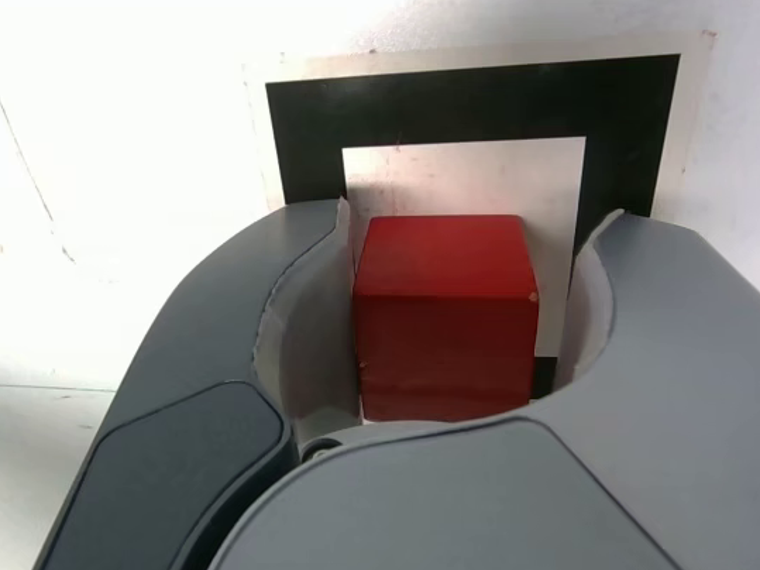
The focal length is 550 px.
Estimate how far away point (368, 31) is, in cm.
13.0
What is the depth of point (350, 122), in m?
0.14
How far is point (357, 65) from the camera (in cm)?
13.5
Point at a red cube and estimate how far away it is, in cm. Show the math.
Pixel: (446, 316)
Edges: (353, 319), (537, 317)
Span in the image = sqrt((537 - 353)^2 + (319 - 317)^2) = 184 px
Real span: about 3.9 cm
Distance from the camera = focal length * real span / span in the image = 550 * 3.9 / 184 = 11.7 cm
